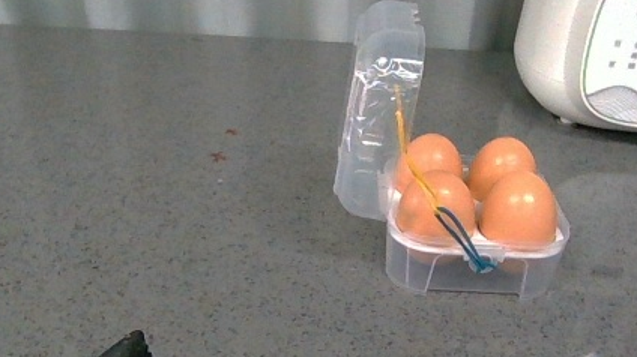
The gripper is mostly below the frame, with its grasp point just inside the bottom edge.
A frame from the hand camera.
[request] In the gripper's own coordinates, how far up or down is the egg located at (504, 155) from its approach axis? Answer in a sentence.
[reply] It's 7.0 centimeters down in the gripper's frame.
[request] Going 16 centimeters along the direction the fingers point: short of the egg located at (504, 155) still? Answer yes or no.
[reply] Yes
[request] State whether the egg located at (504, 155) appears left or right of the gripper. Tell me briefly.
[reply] Right for the egg located at (504, 155).
